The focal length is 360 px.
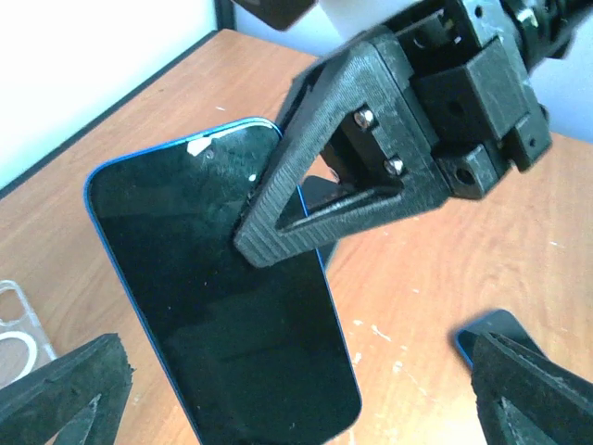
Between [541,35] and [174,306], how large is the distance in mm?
175

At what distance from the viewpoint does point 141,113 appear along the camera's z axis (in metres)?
0.530

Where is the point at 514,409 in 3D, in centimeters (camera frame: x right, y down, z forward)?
(4.7, 4.0, 7.7)

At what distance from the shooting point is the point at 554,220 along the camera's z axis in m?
0.449

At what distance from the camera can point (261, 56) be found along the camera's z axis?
636 mm

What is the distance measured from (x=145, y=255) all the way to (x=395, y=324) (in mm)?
295

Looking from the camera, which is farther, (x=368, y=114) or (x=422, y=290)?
(x=422, y=290)

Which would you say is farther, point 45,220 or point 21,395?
point 45,220

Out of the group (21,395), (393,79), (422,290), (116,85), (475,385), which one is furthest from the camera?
(116,85)

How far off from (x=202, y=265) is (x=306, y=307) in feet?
0.151

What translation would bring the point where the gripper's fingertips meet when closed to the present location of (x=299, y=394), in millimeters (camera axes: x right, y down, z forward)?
(1, 38, 59)

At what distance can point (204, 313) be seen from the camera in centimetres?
13.4

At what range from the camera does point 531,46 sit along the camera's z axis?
13.7 cm

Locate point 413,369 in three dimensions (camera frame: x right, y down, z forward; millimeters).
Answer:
(112, 136, 336)

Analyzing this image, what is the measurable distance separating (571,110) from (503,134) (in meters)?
0.600

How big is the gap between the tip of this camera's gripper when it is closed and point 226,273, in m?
0.050

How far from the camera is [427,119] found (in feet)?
0.420

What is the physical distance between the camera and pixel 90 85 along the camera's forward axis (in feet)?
1.700

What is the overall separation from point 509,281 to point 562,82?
1.169 ft

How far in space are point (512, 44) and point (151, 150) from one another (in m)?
0.119

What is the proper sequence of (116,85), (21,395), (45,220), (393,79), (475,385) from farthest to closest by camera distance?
(116,85), (45,220), (393,79), (475,385), (21,395)

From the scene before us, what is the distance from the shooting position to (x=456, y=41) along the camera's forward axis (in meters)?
0.110

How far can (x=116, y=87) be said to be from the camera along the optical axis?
0.560 metres

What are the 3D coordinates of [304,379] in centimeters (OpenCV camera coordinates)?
(0.5, 6.6, 15.4)

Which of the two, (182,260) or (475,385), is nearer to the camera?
(475,385)

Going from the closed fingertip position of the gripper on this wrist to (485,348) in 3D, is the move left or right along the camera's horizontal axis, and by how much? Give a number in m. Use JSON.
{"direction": "right", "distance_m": 0.045}

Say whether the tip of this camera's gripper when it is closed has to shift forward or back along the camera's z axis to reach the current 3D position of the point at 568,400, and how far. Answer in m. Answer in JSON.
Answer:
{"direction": "back", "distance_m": 0.034}
